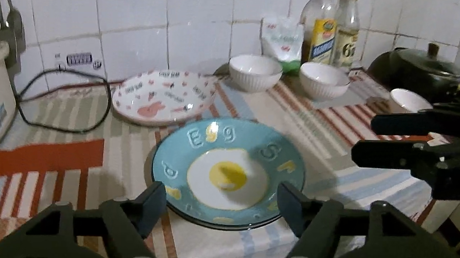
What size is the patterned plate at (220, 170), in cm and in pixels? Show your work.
Real size: about 19.4 cm
Opposite edges: (152, 174), (304, 174)
Size in the image = 304 - 152 = 152 px
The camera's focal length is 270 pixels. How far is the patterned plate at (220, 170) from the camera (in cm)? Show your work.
Distance = focal length * real size / size in the image = 270 * 19.4 / 152 = 34.5 cm
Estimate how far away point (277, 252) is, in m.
0.302
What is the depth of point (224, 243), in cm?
28.8
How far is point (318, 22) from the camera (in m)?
0.579
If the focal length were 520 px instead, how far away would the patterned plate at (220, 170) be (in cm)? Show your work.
Distance = focal length * real size / size in the image = 520 * 19.4 / 152 = 66.4 cm
